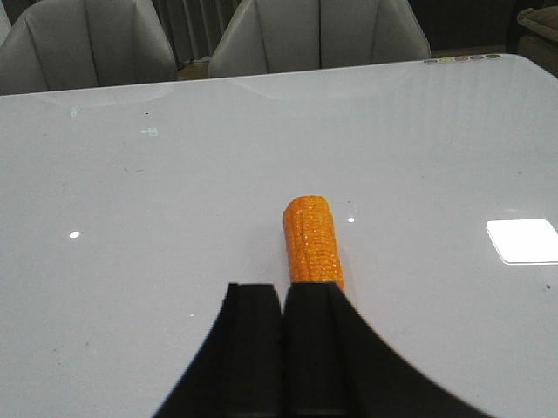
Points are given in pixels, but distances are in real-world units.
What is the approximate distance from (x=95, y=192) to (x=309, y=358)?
484 mm

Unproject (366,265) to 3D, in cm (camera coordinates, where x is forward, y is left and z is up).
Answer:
(36.0, -7.6, -5.6)

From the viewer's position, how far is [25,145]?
2.168 ft

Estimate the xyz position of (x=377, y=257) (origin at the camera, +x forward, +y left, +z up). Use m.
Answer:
(0.367, -0.087, -0.050)

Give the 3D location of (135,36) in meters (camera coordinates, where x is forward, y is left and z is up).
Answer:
(1.104, 0.359, 0.416)

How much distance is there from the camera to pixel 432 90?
27.33 inches

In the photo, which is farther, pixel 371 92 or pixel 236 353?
pixel 371 92

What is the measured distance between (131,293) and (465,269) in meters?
0.272

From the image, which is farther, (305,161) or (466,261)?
(305,161)

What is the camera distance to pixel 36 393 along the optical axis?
287 millimetres

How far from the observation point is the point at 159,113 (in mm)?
728

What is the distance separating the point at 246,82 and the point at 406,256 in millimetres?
567

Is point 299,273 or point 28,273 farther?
point 28,273

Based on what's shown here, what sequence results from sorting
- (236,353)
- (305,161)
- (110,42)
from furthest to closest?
(110,42) > (305,161) > (236,353)

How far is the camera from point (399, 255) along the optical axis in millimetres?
367

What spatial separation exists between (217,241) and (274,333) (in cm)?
32.1

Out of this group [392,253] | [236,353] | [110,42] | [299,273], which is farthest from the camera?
[110,42]

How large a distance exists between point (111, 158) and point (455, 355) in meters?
0.490

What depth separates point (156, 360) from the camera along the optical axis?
29.9 cm

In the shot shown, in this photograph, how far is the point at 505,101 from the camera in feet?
2.054

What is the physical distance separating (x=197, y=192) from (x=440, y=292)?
0.922ft

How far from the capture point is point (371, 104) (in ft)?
2.204

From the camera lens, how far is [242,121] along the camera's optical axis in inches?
26.02
